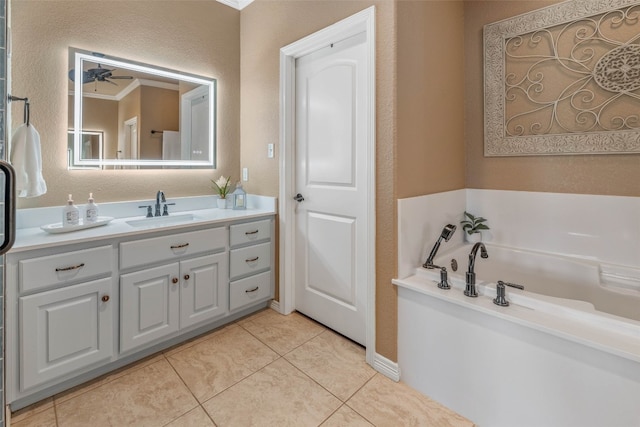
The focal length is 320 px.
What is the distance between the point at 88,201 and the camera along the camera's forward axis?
201 centimetres

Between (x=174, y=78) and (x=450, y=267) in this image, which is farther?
(x=174, y=78)

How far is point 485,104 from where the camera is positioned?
231 centimetres

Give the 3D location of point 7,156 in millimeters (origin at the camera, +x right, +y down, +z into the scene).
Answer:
(-1196, -218, 1211)

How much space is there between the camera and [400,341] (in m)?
1.75

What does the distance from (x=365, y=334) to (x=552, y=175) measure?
1.60 m

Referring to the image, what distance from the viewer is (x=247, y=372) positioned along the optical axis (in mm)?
1829

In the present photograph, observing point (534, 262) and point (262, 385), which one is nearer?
point (262, 385)

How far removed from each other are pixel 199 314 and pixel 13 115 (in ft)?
5.26

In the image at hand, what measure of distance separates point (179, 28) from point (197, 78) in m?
0.37

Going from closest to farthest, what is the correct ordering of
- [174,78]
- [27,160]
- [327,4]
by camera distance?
[27,160], [327,4], [174,78]

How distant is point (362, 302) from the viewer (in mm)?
2078

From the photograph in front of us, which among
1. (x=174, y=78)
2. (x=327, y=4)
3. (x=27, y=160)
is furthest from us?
(x=174, y=78)

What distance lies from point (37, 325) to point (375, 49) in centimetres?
220

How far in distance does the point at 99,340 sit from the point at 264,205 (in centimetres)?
139

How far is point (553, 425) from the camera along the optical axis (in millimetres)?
1255

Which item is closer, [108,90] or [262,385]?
[262,385]

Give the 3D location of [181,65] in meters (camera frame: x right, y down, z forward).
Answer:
(-1.11, -1.18, 2.53)

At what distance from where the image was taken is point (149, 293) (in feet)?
6.17

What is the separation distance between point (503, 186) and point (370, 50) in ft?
4.48

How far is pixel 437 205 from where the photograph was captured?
2.07 meters

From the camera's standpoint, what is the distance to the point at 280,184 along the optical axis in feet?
8.13

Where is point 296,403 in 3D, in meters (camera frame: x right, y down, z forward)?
(-0.12, 0.96, 1.60)
